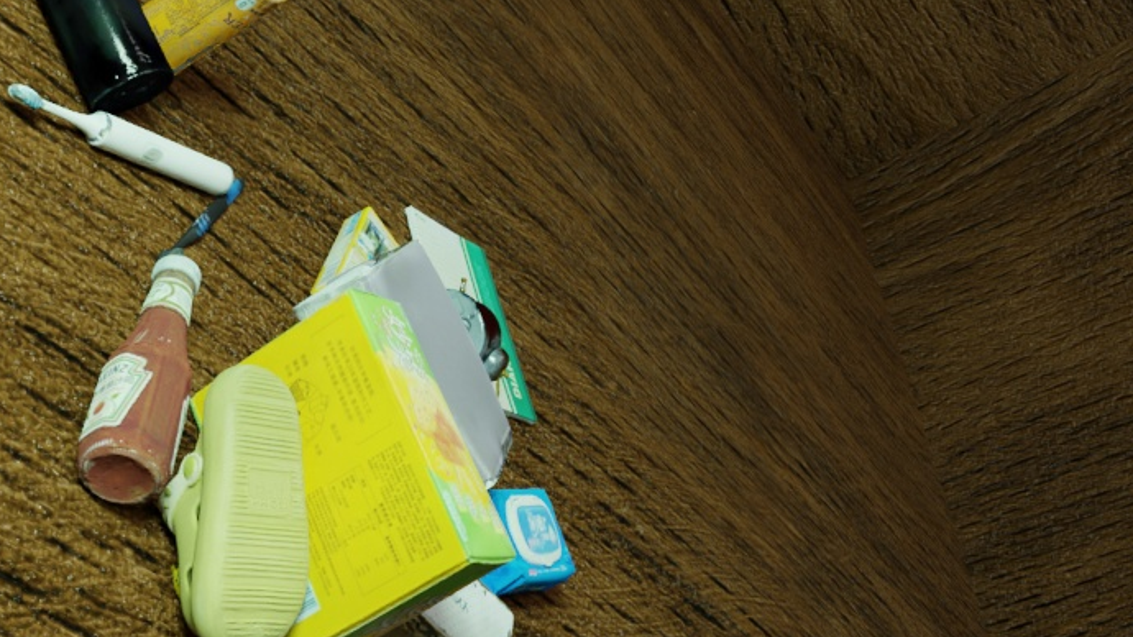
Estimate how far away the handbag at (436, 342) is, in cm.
122.6
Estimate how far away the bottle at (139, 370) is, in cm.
100.5
